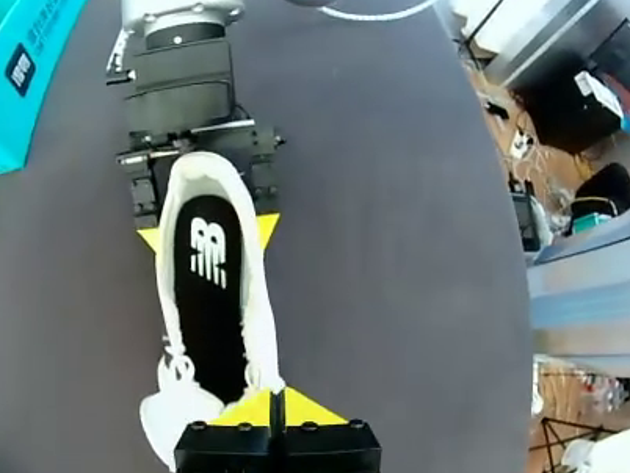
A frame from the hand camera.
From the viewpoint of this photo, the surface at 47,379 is 228 mm away.
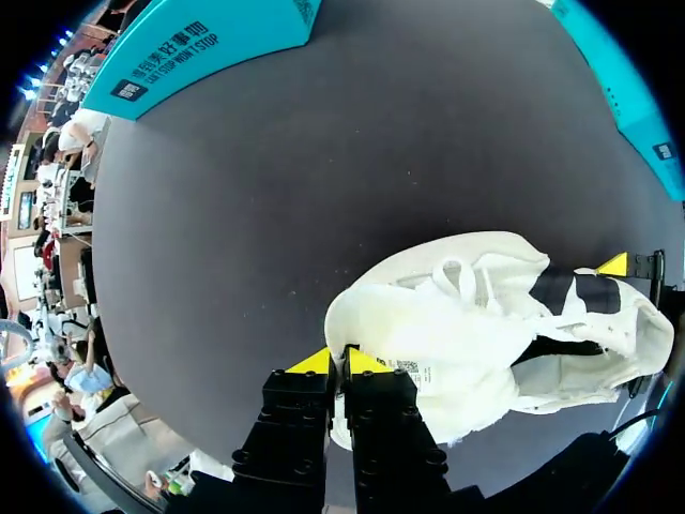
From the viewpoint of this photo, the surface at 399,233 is 153 mm away.
